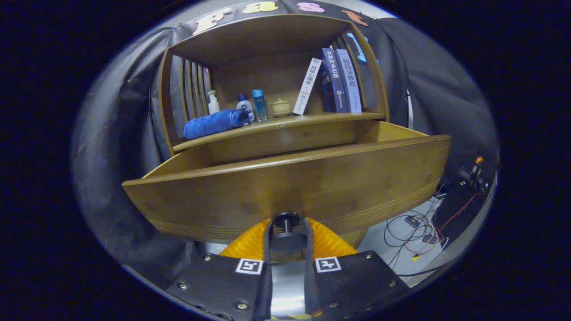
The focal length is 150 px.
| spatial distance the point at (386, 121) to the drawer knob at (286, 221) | 33.7 centimetres |
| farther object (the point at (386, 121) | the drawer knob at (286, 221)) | the point at (386, 121) |
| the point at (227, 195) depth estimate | 13.1 centimetres |
